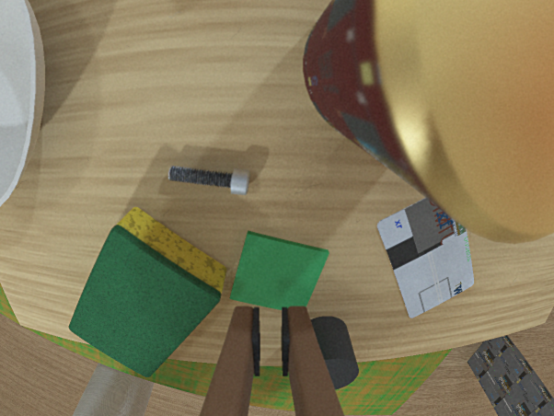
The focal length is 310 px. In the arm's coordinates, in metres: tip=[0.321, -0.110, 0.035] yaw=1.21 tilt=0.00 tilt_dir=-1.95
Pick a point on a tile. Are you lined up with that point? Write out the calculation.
Tile: pixel (277, 271)
Spot straight below the gripper: (270, 271)
Error right in the picture ≈ 0.004 m
Error up in the picture ≈ -0.001 m
Picture right, in the arm's axes = (cos(yaw), sin(yaw)) = (cos(1.21), sin(1.21)) = (0.353, 0.936)
Picture up, in the arm's axes = (-sin(yaw), cos(yaw)) = (-0.936, 0.353)
Move = error right × picture right + error up × picture up = 0.004 × (0.353, 0.936) + (-0.001) × (-0.936, 0.353) = (0.002, 0.003) m
Goal = tip + move = (0.321, -0.110) + (0.002, 0.003) = (0.323, -0.107) m
Length of the move = √(0.002² + 0.003²) = 0.004 m
Lined up (within 0.02 m)? 0.004 < 0.02, so yes
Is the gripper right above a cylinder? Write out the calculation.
Cylinder: pixel (336, 350)
Spot straight below the gripper: (270, 271)
Error right in the picture ≈ 0.037 m
Error up in the picture ≈ -0.039 m
Picture right, in the arm's axes = (cos(yaw), sin(yaw)) = (cos(1.21), sin(1.21)) = (0.353, 0.936)
Picture up, in the arm's axes = (-sin(yaw), cos(yaw)) = (-0.936, 0.353)
Move = error right × picture right + error up × picture up = 0.037 × (0.353, 0.936) + (-0.039) × (-0.936, 0.353) = (0.050, 0.021) m
Goal = tip + move = (0.321, -0.110) + (0.050, 0.021) = (0.371, -0.089) m
Length of the move = √(0.050² + 0.021²) = 0.054 m
Lined up (within 0.02 m)? 0.054 ≥ 0.02, so no
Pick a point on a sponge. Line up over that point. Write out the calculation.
Sponge: pixel (145, 294)
Spot straight below the gripper: (270, 271)
Error right in the picture ≈ -0.064 m
Error up in the picture ≈ 0.000 m
Picture right, in the arm's axes = (cos(yaw), sin(yaw)) = (cos(1.21), sin(1.21)) = (0.353, 0.936)
Picture up, in the arm's axes = (-sin(yaw), cos(yaw)) = (-0.936, 0.353)
Move = error right × picture right + error up × picture up = -0.064 × (0.353, 0.936) + 0.000 × (-0.936, 0.353) = (-0.023, -0.060) m
Goal = tip + move = (0.321, -0.110) + (-0.023, -0.060) = (0.298, -0.170) m
Length of the move = √((-0.023)² + (-0.060)²) = 0.064 m
Already lined up (within 0.02 m)? 0.064 ≥ 0.02, so no
